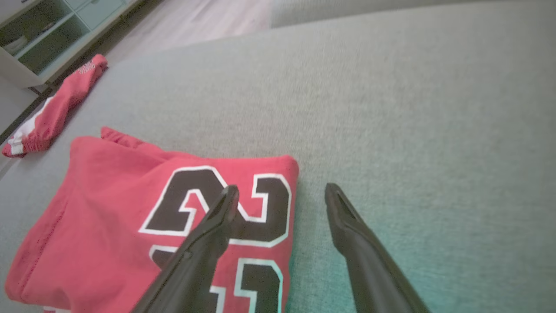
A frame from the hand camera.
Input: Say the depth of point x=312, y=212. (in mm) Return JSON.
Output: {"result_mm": 140}
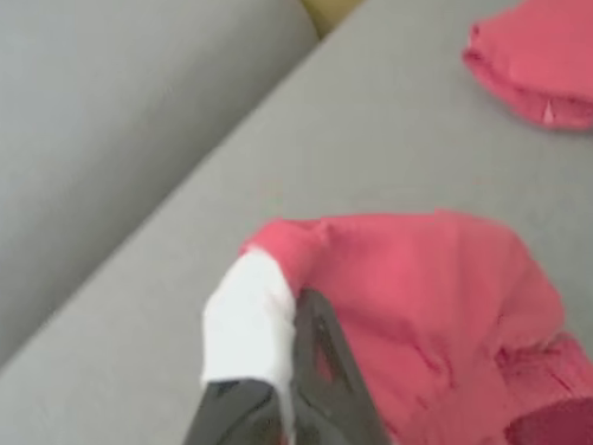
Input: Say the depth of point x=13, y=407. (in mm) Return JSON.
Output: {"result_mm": 391}
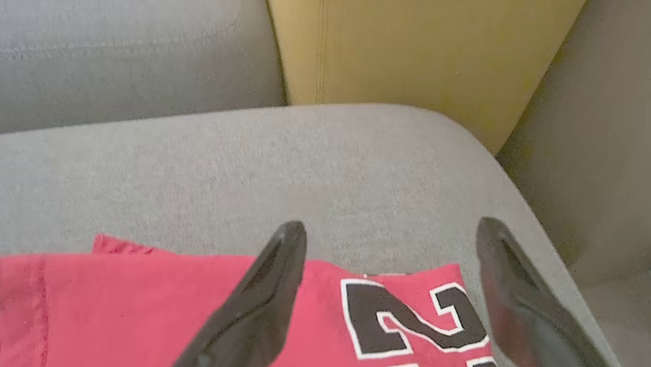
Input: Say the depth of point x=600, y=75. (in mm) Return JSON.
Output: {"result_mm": 443}
